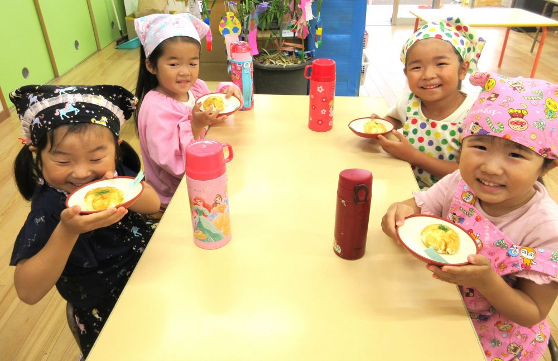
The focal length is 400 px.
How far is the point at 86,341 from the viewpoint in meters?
1.14

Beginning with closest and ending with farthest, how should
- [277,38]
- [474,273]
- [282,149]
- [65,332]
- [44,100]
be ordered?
[474,273]
[44,100]
[282,149]
[65,332]
[277,38]

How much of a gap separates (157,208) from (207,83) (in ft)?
4.32

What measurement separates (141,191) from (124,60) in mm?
4206

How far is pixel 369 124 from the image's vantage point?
4.54ft

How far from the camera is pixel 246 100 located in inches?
64.2

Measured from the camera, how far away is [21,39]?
11.5ft

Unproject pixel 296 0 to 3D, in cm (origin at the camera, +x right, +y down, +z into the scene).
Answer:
(10, -102, 229)

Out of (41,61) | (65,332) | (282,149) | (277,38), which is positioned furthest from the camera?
(41,61)

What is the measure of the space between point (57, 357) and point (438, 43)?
1789 millimetres

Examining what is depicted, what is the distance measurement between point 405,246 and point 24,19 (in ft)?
13.3

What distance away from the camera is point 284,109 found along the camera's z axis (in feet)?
5.44

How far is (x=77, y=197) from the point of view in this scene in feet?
2.85

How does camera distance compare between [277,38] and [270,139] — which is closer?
[270,139]

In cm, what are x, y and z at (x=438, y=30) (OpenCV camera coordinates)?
(52, -48, 130)

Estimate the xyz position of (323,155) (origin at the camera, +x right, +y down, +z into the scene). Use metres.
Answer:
(0.15, -0.08, 1.30)

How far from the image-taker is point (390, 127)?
1377 mm

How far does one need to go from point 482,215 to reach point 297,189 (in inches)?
18.6

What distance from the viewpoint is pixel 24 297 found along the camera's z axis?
2.95ft

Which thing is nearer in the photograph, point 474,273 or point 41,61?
point 474,273

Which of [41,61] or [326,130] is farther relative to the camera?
[41,61]

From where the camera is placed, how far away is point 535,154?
0.83 metres

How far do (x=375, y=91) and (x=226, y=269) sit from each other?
347cm
